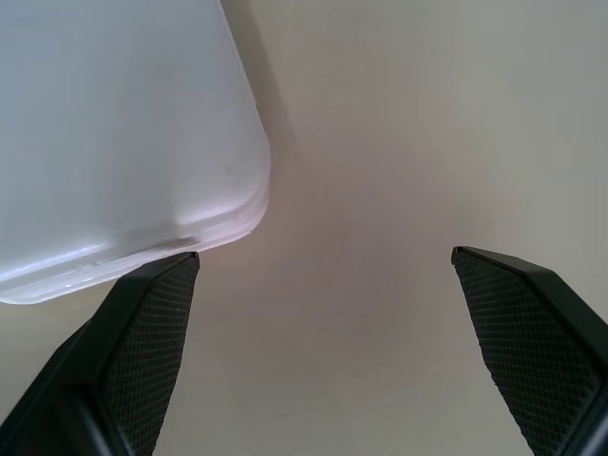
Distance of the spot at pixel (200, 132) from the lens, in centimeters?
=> 10.5 cm
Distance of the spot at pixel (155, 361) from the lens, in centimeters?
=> 7.0 cm
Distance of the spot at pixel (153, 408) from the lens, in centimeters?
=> 6.8 cm
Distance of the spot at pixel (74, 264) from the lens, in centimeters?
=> 9.8 cm
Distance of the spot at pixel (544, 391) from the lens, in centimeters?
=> 6.7 cm
